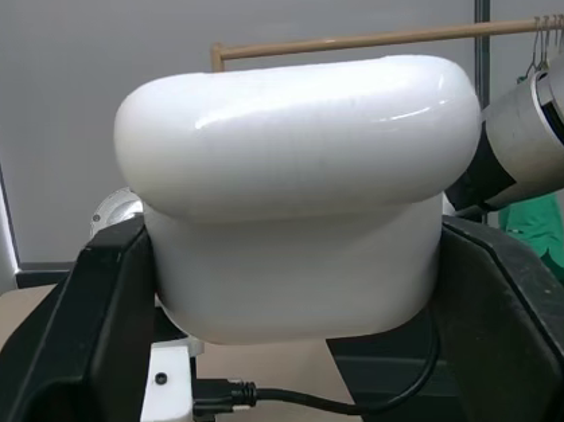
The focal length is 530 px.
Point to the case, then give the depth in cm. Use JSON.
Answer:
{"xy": [300, 204], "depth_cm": 7.7}

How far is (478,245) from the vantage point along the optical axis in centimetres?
8.5

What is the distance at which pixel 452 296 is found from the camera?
9.1 cm

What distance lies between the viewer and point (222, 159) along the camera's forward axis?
0.072m

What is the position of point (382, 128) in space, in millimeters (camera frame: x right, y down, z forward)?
(14, -11, 73)

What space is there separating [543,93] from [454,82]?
258 mm

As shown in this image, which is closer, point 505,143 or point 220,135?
point 220,135

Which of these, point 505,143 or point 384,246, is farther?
point 505,143

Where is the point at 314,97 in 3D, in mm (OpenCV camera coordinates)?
(4, -16, 75)

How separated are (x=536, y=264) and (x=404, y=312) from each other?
25 mm

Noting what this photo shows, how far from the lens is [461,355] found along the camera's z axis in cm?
8.7

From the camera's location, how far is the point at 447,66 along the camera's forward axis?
0.263ft

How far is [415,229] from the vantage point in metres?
0.087

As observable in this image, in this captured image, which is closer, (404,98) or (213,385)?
(404,98)

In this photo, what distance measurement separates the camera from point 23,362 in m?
0.061

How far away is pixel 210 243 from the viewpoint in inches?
3.36

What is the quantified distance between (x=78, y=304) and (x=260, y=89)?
39 mm

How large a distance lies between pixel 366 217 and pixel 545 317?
28mm
